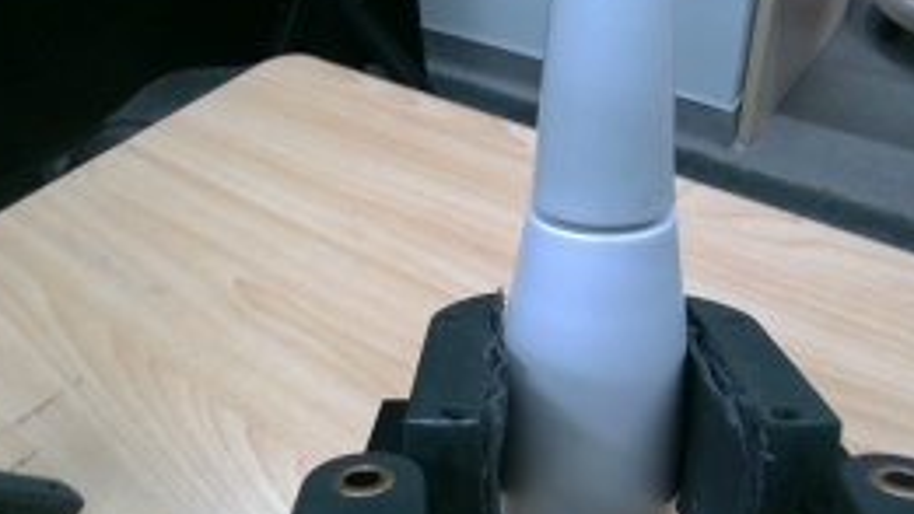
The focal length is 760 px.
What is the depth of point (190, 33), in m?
1.452
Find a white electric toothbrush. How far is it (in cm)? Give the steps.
Pixel: (593, 326)
Endpoints: (505, 309), (684, 313)
Apparent size = √((684 - 505)² + (313 - 309)²) = 179 px
Physical size ≈ 2.1 cm
Distance = focal length · physical size / apparent size = 760 · 2.1 / 179 = 8.9 cm
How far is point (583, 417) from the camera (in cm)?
8.7
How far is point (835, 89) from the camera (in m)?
1.543
